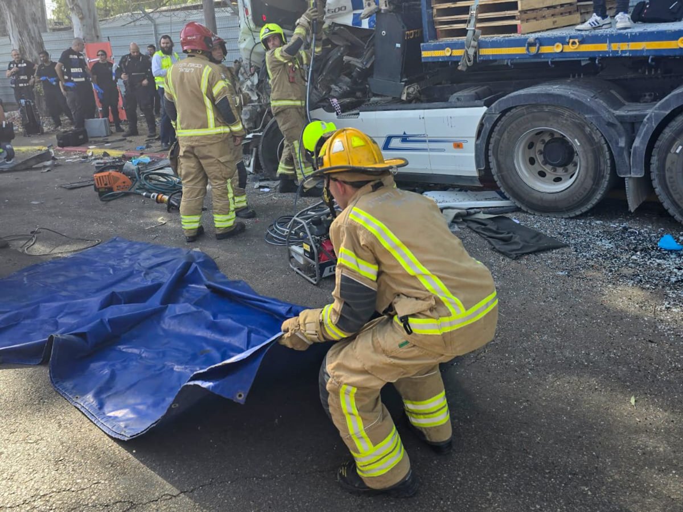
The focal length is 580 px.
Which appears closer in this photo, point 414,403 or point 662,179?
point 414,403

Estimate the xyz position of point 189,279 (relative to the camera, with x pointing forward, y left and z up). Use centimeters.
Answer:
(470, 122, -19)

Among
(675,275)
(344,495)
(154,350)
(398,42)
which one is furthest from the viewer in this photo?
(398,42)

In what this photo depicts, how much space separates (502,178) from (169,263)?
3491mm

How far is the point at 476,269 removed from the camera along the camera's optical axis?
2518 mm

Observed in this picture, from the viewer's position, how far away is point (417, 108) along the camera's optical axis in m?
6.58

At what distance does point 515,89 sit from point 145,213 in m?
4.79

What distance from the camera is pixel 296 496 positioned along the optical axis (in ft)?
8.68

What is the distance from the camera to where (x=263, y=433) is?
121 inches

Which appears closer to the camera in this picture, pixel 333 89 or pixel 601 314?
pixel 601 314

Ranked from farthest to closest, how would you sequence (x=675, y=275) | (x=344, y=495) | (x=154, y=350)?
(x=675, y=275), (x=154, y=350), (x=344, y=495)

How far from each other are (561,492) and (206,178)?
494cm

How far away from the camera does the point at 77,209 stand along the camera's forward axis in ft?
26.3

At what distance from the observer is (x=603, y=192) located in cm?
558

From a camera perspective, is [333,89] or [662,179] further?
[333,89]

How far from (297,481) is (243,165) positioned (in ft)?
17.4

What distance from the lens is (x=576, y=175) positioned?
573cm

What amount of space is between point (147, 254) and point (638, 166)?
184 inches

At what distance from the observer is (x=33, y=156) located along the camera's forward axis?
1156cm

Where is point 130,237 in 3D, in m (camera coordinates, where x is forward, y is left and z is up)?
(6.61, 2.39, 0.21)

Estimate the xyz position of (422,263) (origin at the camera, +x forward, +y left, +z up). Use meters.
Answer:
(2.39, -0.33, -0.03)

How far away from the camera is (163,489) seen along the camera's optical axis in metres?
2.72

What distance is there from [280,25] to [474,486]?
7.73 meters
